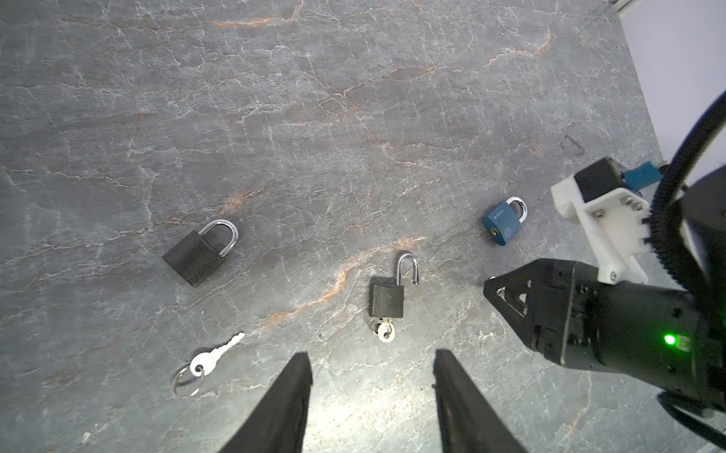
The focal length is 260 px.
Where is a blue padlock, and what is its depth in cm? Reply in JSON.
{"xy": [503, 224], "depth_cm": 29.1}
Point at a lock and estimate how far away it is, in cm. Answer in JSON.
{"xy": [193, 257], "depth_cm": 19.5}
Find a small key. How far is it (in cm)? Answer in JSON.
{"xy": [205, 359], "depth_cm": 19.3}
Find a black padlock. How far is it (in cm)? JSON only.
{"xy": [387, 295], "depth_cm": 23.7}
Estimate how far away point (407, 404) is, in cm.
23.5
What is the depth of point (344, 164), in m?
0.26
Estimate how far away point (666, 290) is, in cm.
15.5
